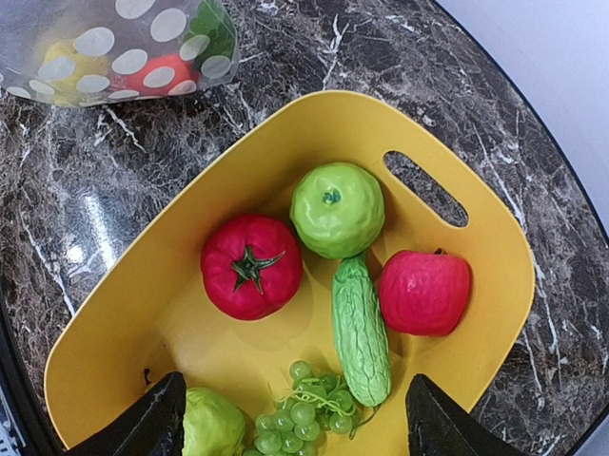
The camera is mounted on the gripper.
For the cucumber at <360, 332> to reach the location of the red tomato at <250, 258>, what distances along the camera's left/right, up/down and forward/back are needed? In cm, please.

left by 7.9, up by 5.8, back by 1.3

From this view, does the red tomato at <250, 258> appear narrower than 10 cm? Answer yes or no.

Yes.

